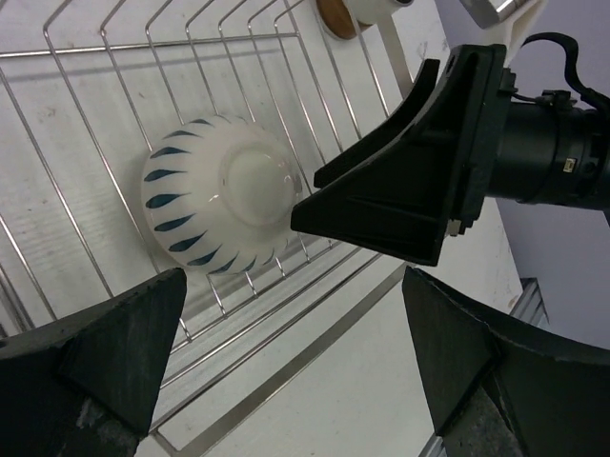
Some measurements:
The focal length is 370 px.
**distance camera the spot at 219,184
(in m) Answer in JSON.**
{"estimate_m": 0.216}

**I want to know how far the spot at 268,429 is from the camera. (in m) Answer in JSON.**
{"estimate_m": 0.303}

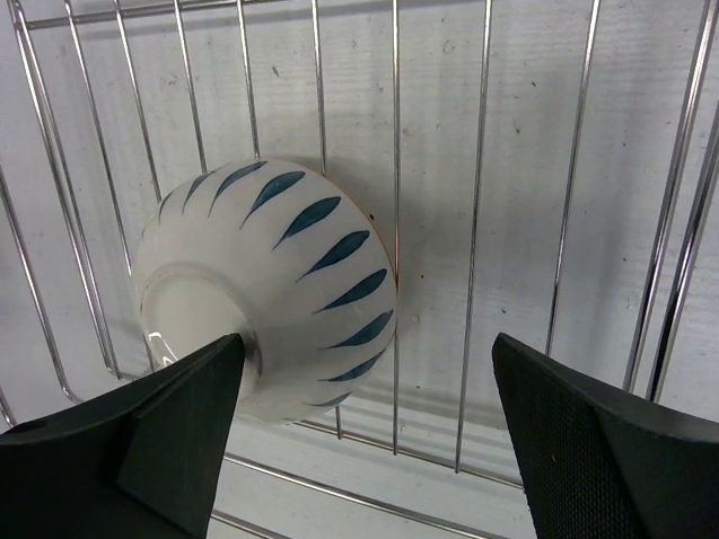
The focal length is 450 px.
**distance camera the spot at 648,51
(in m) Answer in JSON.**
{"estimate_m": 0.143}

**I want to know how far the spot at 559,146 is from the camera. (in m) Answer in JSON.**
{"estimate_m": 0.162}

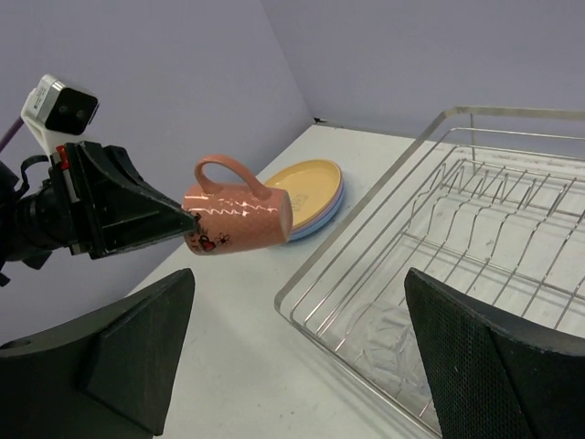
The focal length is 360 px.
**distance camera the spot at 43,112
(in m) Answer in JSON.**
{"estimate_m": 0.292}

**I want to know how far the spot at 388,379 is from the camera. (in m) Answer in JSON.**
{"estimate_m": 0.404}

